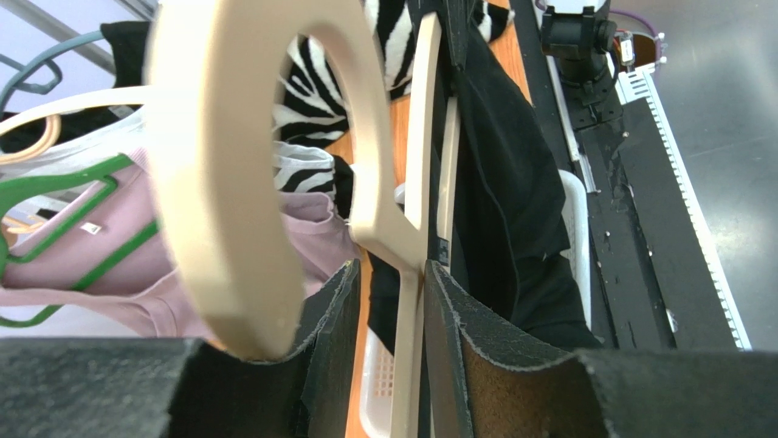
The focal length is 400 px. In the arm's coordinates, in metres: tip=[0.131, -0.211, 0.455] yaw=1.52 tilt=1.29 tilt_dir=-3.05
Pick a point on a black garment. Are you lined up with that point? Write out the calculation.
Black garment: at (125, 34)
Going straight down, the gripper lands at: (551, 350)
Gap right in the image ≈ -0.285 m
Gap up in the image ≈ 0.262 m
Image right, in the arm's axes = (cos(yaw), sin(yaw)) = (cos(1.52), sin(1.52)) = (0.051, 0.999)
Image up, in the arm's axes = (-sin(yaw), cos(yaw)) = (-0.999, 0.051)
Move = gap right * image right + gap up * image up = -0.285 * (0.051, 0.999) + 0.262 * (-0.999, 0.051) = (-0.276, -0.271) m
Target = tip + move = (0.131, -0.211) + (-0.276, -0.271) = (-0.145, -0.482) m
Length of the move = sqrt((-0.276)^2 + (-0.271)^2) = 0.387 m
Lined up (within 0.02 m)? 0.387 >= 0.02, so no
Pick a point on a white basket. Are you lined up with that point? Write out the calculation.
White basket: at (379, 361)
Going straight down, the gripper lands at: (551, 350)
Gap right in the image ≈ -0.210 m
Gap up in the image ≈ -0.013 m
Image right, in the arm's axes = (cos(yaw), sin(yaw)) = (cos(1.52), sin(1.52)) = (0.051, 0.999)
Image up, in the arm's axes = (-sin(yaw), cos(yaw)) = (-0.999, 0.051)
Move = gap right * image right + gap up * image up = -0.210 * (0.051, 0.999) + (-0.013) * (-0.999, 0.051) = (0.002, -0.210) m
Target = tip + move = (0.131, -0.211) + (0.002, -0.210) = (0.133, -0.421) m
Length of the move = sqrt(0.002^2 + (-0.210)^2) = 0.210 m
Lined up (within 0.02 m)? 0.210 >= 0.02, so no
